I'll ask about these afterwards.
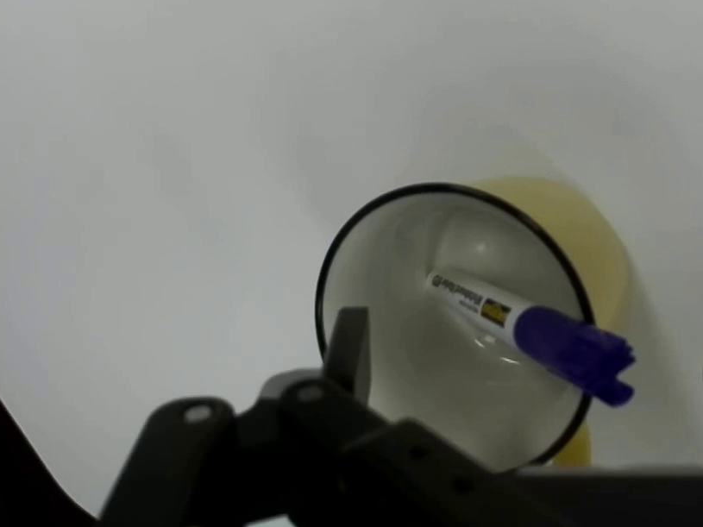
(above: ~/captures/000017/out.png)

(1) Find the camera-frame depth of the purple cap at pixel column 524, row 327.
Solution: About 17.9 centimetres.
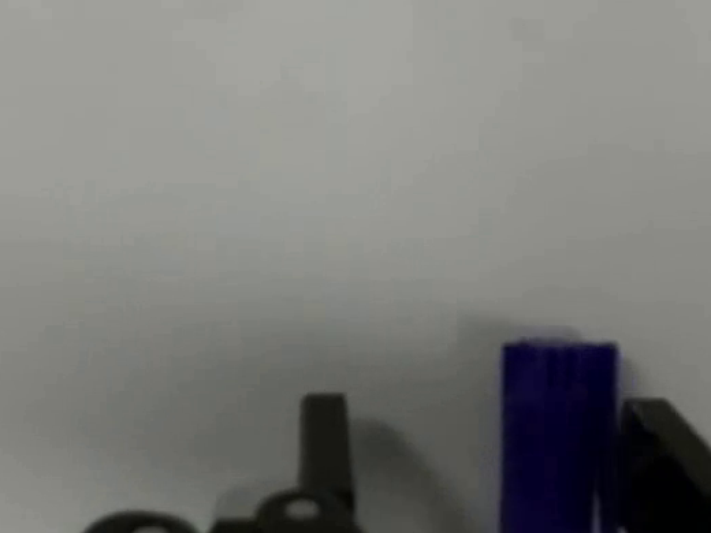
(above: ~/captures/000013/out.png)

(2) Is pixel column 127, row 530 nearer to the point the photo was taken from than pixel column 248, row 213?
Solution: Yes.
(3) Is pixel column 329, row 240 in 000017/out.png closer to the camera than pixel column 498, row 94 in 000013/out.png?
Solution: No.
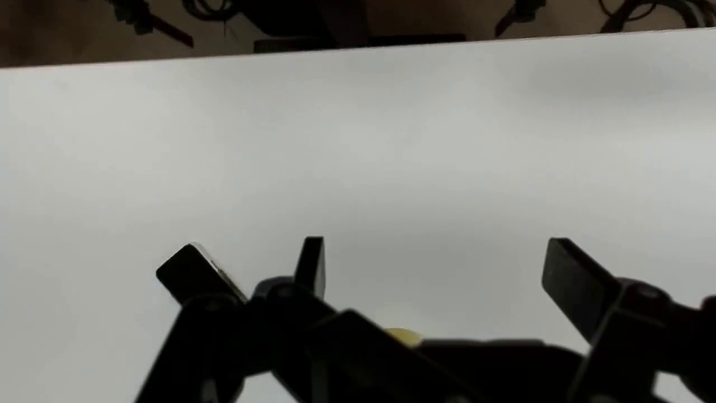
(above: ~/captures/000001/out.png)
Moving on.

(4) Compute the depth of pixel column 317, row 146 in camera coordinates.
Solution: About 50.8 centimetres.
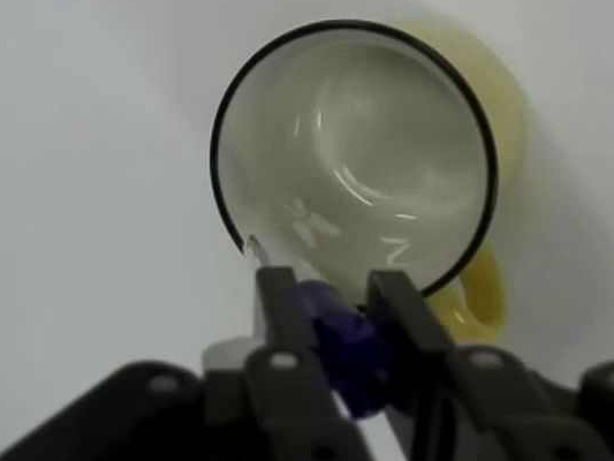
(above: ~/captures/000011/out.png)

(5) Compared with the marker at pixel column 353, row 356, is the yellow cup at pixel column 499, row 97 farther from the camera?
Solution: Yes.
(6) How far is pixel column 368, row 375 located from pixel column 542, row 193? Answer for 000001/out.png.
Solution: About 47.4 centimetres.
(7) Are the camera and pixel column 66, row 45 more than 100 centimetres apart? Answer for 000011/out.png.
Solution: No.
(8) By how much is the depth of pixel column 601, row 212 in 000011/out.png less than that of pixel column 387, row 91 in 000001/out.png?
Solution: 15.3 centimetres.
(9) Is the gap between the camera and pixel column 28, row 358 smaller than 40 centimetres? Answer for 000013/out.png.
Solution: Yes.
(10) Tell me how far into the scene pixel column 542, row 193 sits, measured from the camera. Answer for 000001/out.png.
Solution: About 49.7 centimetres.
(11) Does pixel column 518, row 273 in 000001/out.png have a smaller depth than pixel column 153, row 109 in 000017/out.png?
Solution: No.
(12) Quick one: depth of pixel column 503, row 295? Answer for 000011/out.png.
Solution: About 36.3 centimetres.
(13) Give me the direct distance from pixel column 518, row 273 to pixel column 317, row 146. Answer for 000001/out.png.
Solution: About 29.6 centimetres.
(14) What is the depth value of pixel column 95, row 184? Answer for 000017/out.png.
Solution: About 40.9 centimetres.
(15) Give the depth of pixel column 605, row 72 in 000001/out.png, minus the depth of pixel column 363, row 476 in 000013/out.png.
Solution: 29.5 centimetres.
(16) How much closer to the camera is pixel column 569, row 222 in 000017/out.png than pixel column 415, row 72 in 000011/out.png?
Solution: 8.9 centimetres.
